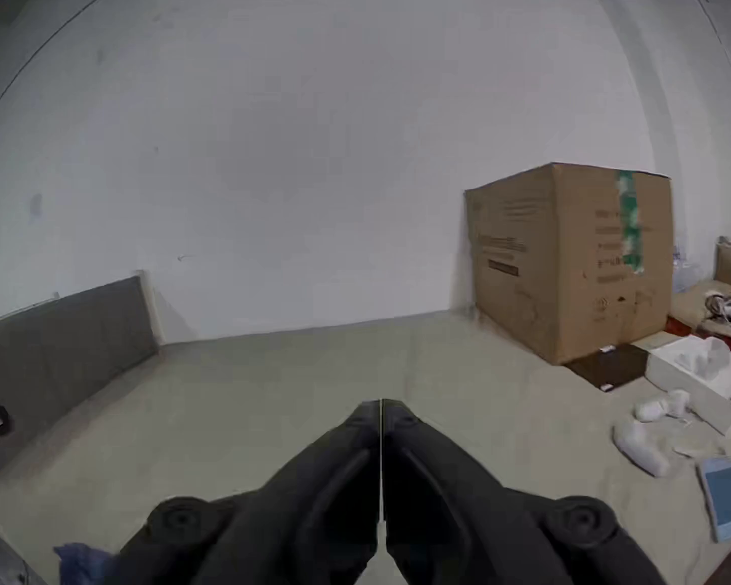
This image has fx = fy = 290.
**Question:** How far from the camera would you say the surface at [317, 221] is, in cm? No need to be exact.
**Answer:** 112 centimeters

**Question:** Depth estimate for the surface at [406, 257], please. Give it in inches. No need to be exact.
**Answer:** 46 inches

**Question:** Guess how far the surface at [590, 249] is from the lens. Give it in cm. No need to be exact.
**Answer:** 54 centimeters

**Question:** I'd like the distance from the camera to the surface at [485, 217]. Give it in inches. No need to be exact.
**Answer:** 38 inches

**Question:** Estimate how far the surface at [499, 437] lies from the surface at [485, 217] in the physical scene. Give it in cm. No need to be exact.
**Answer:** 77 centimeters

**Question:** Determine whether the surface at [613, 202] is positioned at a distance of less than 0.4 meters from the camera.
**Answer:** No

